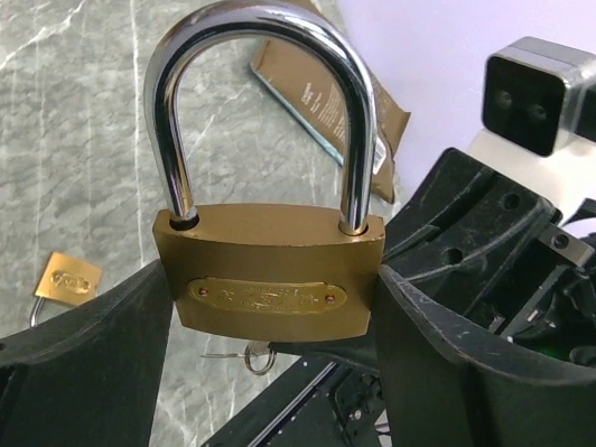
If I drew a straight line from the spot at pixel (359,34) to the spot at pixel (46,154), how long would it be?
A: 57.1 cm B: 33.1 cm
A: 57.1 cm
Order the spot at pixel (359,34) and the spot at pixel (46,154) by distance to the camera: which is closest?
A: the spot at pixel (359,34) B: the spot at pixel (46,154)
B: the spot at pixel (46,154)
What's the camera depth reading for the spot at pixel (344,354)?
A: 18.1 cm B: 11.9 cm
A: 18.1 cm
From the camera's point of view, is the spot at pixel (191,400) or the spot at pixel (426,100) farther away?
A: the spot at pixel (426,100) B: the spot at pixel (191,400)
A: the spot at pixel (426,100)
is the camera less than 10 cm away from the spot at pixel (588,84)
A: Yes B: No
B: No
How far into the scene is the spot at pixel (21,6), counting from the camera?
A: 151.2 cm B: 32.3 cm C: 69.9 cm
B: 32.3 cm
